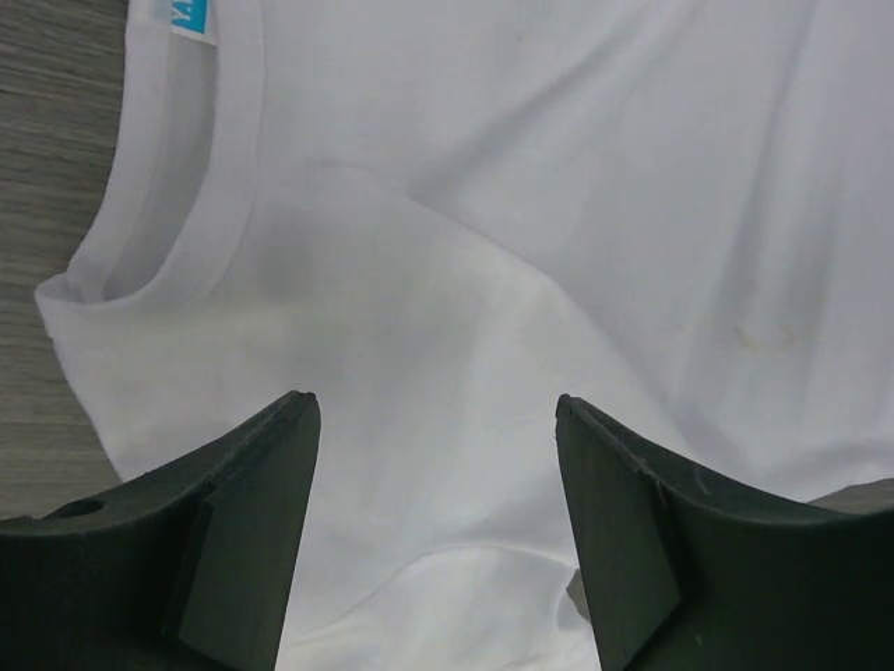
(1) how far do the fingers have to go forward to get to the blue label
(in meters)
Solution: The along-axis distance from the fingertips to the blue label works out to 0.106 m.
(2) Do I correct left or right to get aligned with the blue label?
Solution: With respect to the fingers, the blue label is located on the left.
